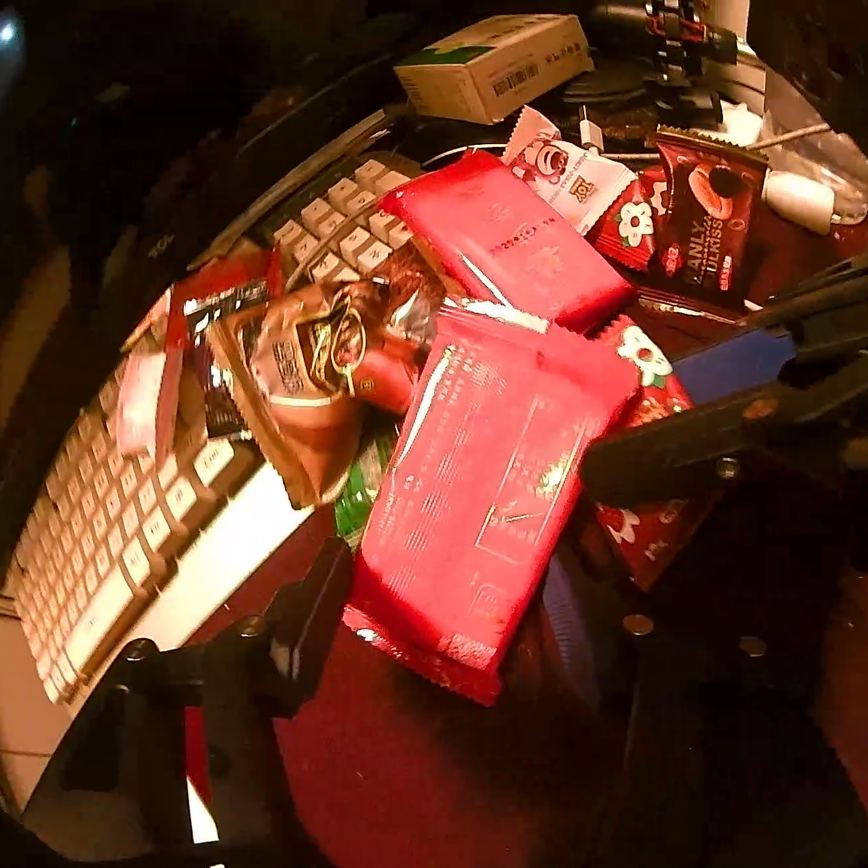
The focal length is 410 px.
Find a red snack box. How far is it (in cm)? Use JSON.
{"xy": [480, 489], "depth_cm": 10.5}
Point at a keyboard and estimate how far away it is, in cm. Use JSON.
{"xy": [127, 543], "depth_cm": 15.6}
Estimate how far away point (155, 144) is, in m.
0.132
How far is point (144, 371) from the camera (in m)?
0.150
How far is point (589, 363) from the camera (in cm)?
10.9
